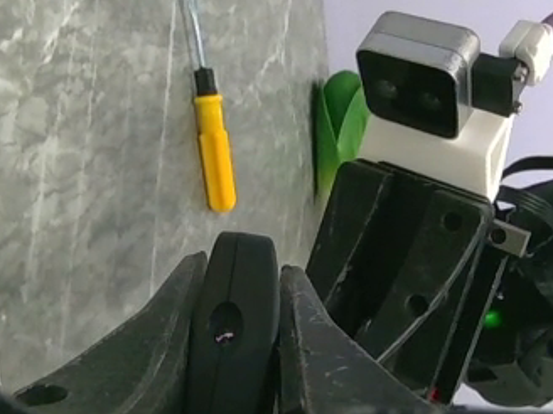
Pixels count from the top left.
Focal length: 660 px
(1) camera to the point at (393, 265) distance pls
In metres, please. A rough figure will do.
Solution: 0.25 m
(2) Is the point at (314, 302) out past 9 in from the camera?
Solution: no
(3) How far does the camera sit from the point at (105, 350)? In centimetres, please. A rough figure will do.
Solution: 9 cm
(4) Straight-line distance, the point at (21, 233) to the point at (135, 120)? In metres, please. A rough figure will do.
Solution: 0.12 m
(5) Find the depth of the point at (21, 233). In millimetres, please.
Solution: 285 mm
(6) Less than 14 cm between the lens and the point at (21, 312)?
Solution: no
